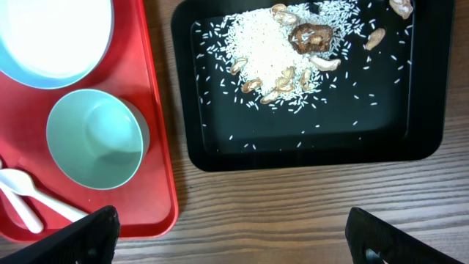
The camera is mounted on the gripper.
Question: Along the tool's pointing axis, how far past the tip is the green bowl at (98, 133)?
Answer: Along the gripper's pointing direction, the green bowl lies ahead of the fingertips by 215 millimetres.

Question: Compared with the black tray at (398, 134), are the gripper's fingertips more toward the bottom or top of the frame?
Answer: The gripper's fingertips are nearer the bottom of the frame than the black tray at (398, 134).

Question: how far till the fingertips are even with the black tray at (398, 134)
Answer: The remaining forward travel before the fingers are even with the black tray at (398, 134) is 182 millimetres.

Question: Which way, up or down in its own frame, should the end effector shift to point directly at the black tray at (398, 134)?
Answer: For pointing at the black tray at (398, 134), the required vertical shift in the end effector's frame is down.

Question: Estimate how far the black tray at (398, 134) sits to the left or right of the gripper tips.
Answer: I need to move sideways to line up with the black tray at (398, 134), and the move is 196 millimetres to the right.

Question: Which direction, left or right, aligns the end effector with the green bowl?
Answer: To line up with the green bowl, the gripper must shift left.

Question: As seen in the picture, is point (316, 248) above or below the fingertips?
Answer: In the picture, point (316, 248) is below the fingertips.

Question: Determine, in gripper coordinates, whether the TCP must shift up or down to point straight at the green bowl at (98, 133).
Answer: In the gripper frame, the vertical direction toward the green bowl at (98, 133) is down.

